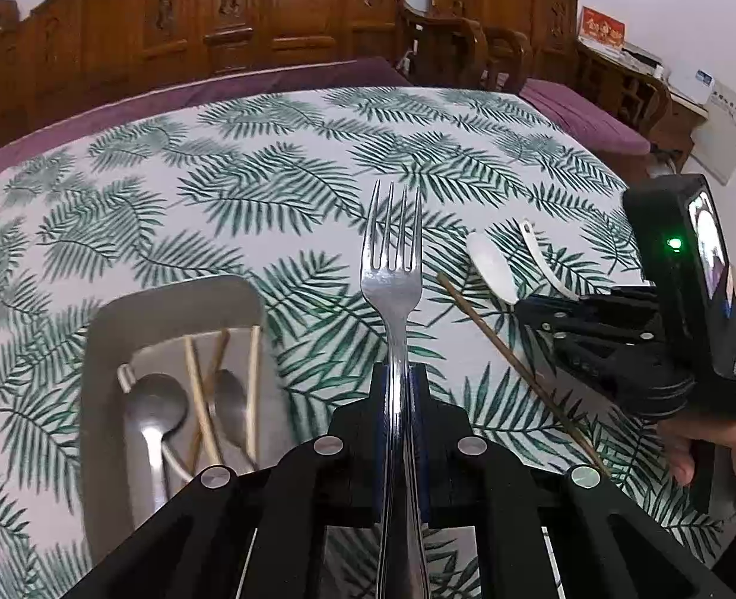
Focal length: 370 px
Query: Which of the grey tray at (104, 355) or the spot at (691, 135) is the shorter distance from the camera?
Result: The grey tray at (104, 355)
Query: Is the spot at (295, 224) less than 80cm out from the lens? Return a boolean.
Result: True
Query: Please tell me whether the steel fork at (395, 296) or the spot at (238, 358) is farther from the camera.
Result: The spot at (238, 358)
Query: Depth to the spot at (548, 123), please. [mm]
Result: 568mm
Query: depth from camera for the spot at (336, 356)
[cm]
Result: 24.9cm
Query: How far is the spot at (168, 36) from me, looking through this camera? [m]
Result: 0.833m
